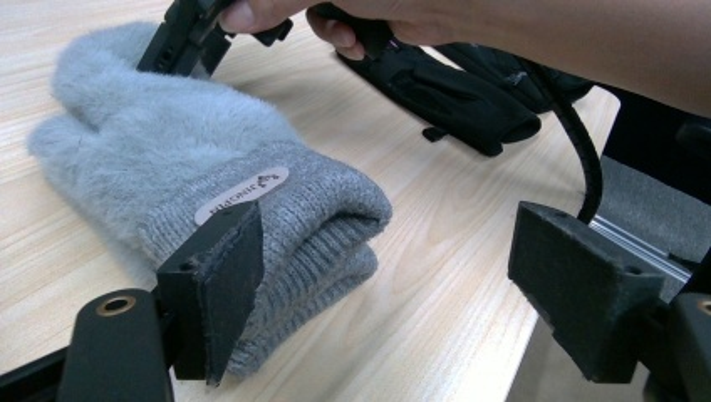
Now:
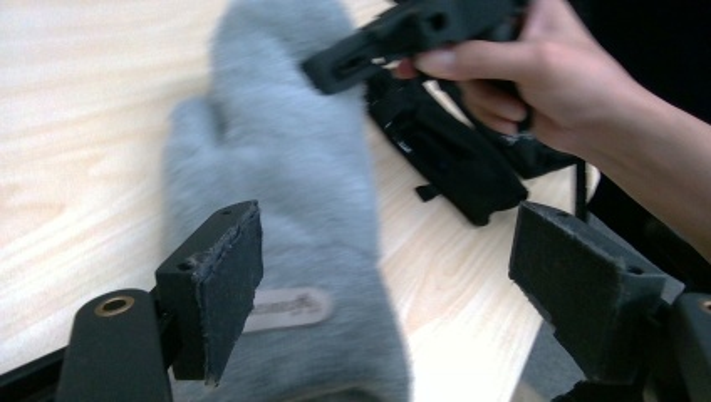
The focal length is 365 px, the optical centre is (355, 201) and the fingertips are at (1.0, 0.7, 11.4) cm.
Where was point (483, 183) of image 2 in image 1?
[490, 118]
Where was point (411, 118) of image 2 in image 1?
[409, 75]
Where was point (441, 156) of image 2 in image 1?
[443, 102]
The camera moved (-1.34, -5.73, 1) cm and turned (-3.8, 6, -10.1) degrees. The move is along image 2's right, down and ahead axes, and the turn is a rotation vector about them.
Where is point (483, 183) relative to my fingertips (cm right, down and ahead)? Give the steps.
In image 1: (490, 118)
Lens distortion: small
With the camera's turn undone = (490, 118) rotated by (3.8, -6, 10.1) degrees = (464, 117)
Parallax in y = 117 - 183 = -66 px
Pixels from centre = 117 - 201 = -84 px
Depth = (focal length * move down - pixels from centre * move ahead) / parallax = (365 * (-5.73) - (-84) * 1) / (-66) = (-2091.45 - (-84)) / (-66) = -2007.45 / (-66) = 30.4 cm
Right of the camera = (x - centre x) * depth / focal length = (483 - 355) * 30.4 / 365 = 10.7 cm
Down from the camera = (y - centre y) * depth / focal length = (183 - 201) * 30.4 / 365 = -1.5 cm
Offset = (right, down, depth) - fingertips = (10.7, -1.5, 30.4) - (1.0, 0.7, 11.4) = (9.7, -2.2, 19.0) cm
Would the fingertips close on that exact spot? no
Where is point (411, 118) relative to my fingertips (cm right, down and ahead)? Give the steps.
In image 1: (409, 75)
Lens distortion: small
With the camera's turn undone = (409, 75) rotated by (3.8, -6, 10.1) degrees = (395, 58)
Parallax in y = 58 - 118 = -60 px
Pixels from centre = 58 - 201 = -143 px
Depth = (focal length * move down - pixels from centre * move ahead) / parallax = (365 * (-5.73) - (-143) * 1) / (-60) = (-2091.45 - (-143)) / (-60) = -1948.45 / (-60) = 32.5 cm
Right of the camera = (x - centre x) * depth / focal length = (411 - 355) * 32.5 / 365 = 5.0 cm
Down from the camera = (y - centre y) * depth / focal length = (118 - 201) * 32.5 / 365 = -7.4 cm
Offset = (right, down, depth) - fingertips = (5.0, -7.4, 32.5) - (1.0, 0.7, 11.4) = (4.0, -8.1, 21.1) cm
Would the fingertips close on that exact spot? no
